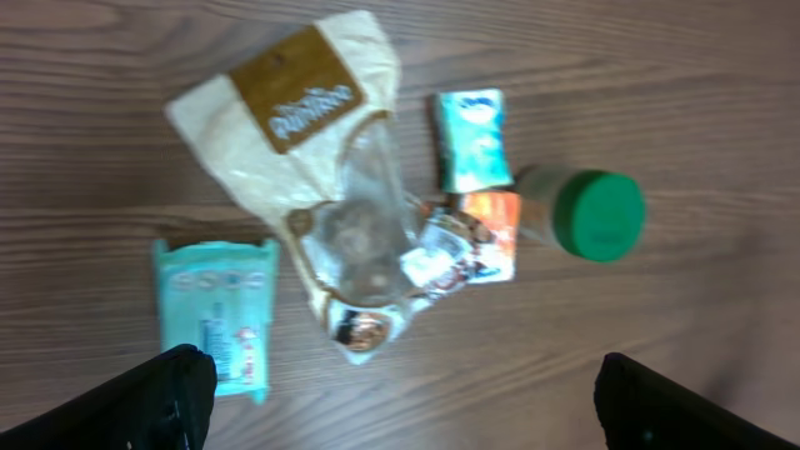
<question>A tool is carried from the jar straight over to the teal wipes pack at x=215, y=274. Does it head right or left in the picture?</question>
<answer>left</answer>
<question>After a 90-degree counterclockwise rotation of the image, is the jar positioned above or below the teal wipes pack?</question>
<answer>above</answer>
